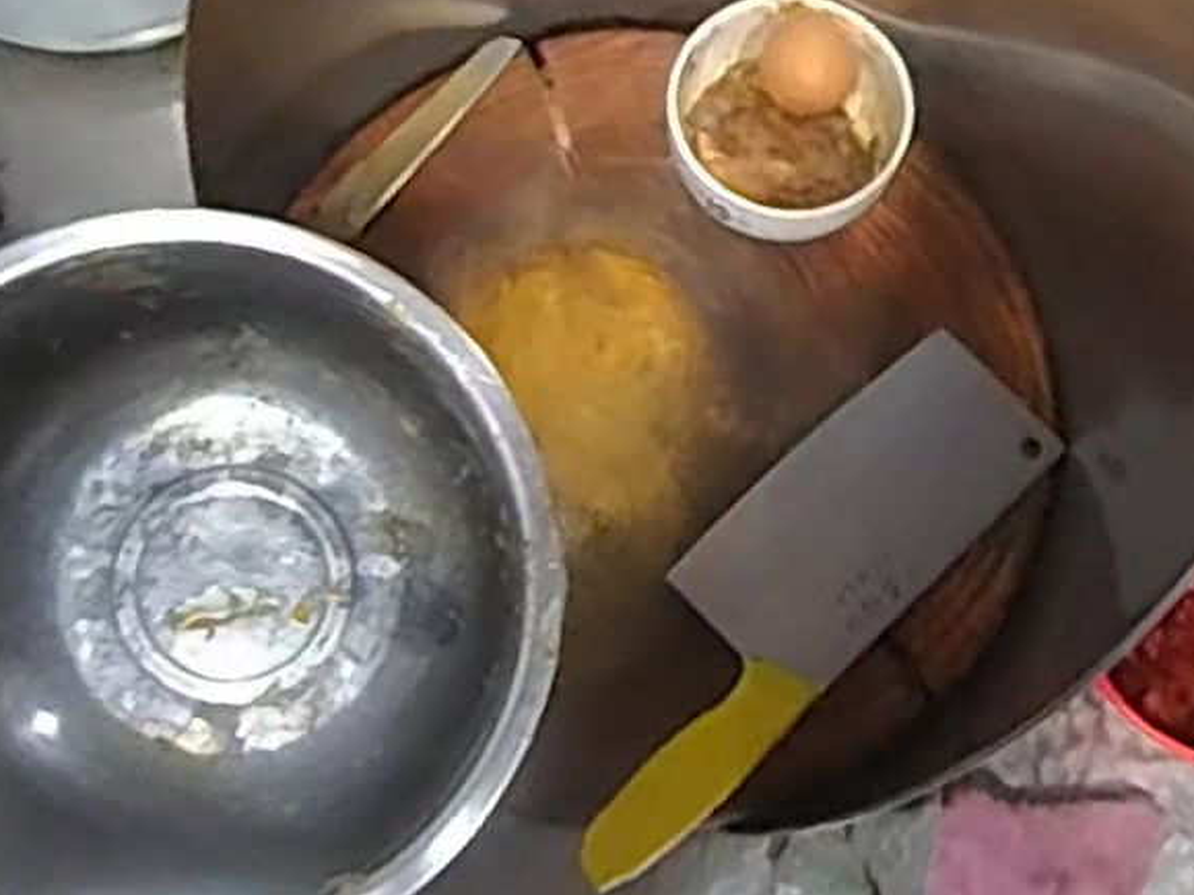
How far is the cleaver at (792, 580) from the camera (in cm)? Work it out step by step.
Endpoints: (1019, 399), (578, 854)
Real size ≈ 27.2 cm
Size in the image = √((1019 - 578)² + (854 - 399)²) = 634 px
Focal length ≈ 1440 px
Depth = focal length × real size / size in the image = 1440 × 27.2 / 634 = 61.8 cm
